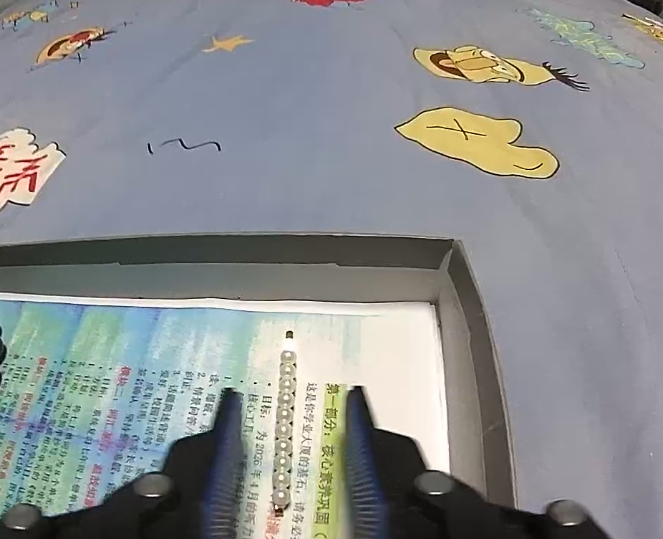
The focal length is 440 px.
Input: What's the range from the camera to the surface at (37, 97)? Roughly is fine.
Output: 34cm
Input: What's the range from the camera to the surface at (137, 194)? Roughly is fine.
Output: 23cm
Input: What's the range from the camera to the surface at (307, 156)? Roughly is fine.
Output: 25cm
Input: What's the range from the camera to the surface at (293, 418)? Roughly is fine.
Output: 14cm
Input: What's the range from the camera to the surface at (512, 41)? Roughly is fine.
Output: 39cm
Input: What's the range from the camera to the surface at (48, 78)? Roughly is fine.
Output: 37cm
